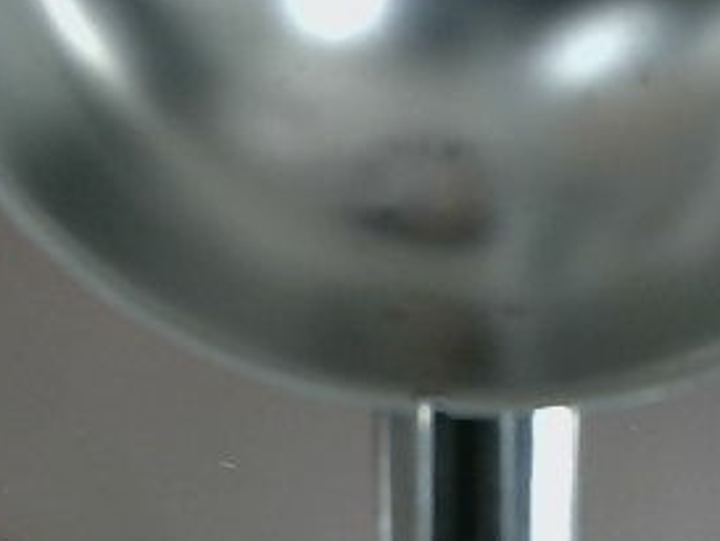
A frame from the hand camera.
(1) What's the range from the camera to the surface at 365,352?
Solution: I'd say 3.3 in.
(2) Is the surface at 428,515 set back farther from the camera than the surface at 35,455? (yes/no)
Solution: No.
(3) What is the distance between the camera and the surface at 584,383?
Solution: Maybe 3.3 in.
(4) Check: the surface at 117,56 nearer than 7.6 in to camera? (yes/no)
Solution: Yes.
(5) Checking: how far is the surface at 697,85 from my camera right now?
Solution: Depth: 3.6 in.
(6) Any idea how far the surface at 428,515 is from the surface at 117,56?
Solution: That's roughly 1.6 in.
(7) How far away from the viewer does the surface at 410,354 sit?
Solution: Roughly 3.3 in from the viewpoint.
